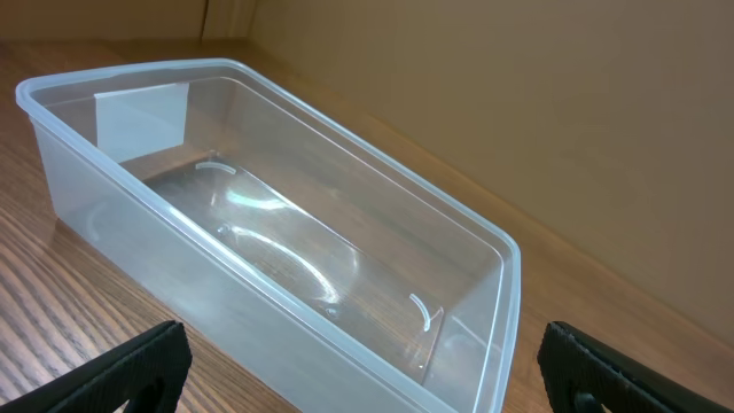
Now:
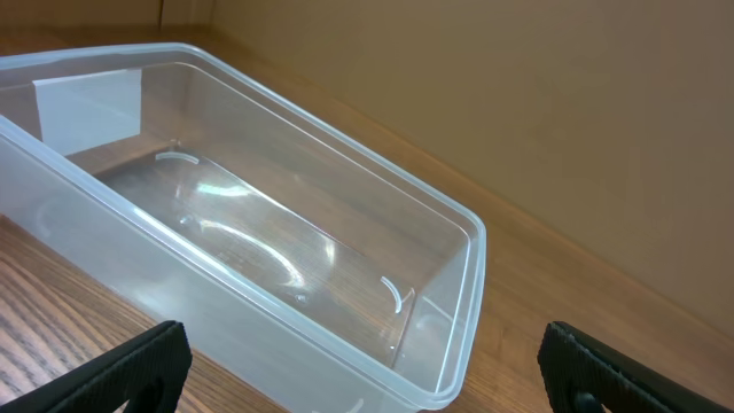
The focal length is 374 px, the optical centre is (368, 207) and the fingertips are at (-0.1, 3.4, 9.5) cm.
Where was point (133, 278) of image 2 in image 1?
[174, 284]
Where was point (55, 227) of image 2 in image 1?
[104, 232]
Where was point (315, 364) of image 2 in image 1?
[352, 380]
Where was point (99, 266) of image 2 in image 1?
[143, 272]
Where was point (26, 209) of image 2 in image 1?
[80, 214]
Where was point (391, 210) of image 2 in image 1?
[423, 227]
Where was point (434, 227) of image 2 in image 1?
[466, 247]
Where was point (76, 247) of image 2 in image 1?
[123, 252]
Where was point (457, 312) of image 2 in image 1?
[491, 335]
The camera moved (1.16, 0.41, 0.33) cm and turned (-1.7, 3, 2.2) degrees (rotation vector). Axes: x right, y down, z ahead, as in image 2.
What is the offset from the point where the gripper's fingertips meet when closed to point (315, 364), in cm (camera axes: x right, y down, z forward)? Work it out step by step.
In image 1: (352, 380)
Lens distortion: small
With the camera's turn undone = (352, 380) rotated by (1.7, -3, -2.2) degrees = (339, 368)
Parallax in x = 339 - 315 = 24 px
Pixels from centre = 339 - 368 = -29 px
Depth = (focal length * move right - pixels from centre * move ahead) / parallax = (374 * 1.16 - (-29) * 0.33) / 24 = (433.84 - (-9.57)) / 24 = 443.41 / 24 = 18.5 cm
Right of the camera = (x - centre x) * depth / focal length = (315 - 368) * 18.5 / 374 = -2.6 cm
Down from the camera = (y - centre y) * depth / focal length = (364 - 207) * 18.5 / 374 = 7.8 cm
From the fingertips = (right, down, depth) - fingertips = (-2.6, 7.8, 18.5) - (-0.1, 3.4, 9.5) = (-2.5, 4.4, 9.0) cm
Between the fingers? no
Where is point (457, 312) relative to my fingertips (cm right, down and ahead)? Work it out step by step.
In image 1: (491, 335)
Lens distortion: small
With the camera's turn undone = (491, 335) rotated by (1.7, -3, -2.2) degrees = (473, 317)
Parallax in x = 473 - 457 = 16 px
Pixels from centre = 473 - 368 = 105 px
Depth = (focal length * move right - pixels from centre * move ahead) / parallax = (374 * 1.16 - 105 * 0.33) / 16 = (433.84 - 34.65) / 16 = 399.19 / 16 = 24.9 cm
Right of the camera = (x - centre x) * depth / focal length = (457 - 368) * 24.9 / 374 = 5.9 cm
Down from the camera = (y - centre y) * depth / focal length = (312 - 207) * 24.9 / 374 = 7.0 cm
From the fingertips = (right, down, depth) - fingertips = (5.9, 7.0, 24.9) - (-0.1, 3.4, 9.5) = (6.0, 3.6, 15.4) cm
Between the fingers? no
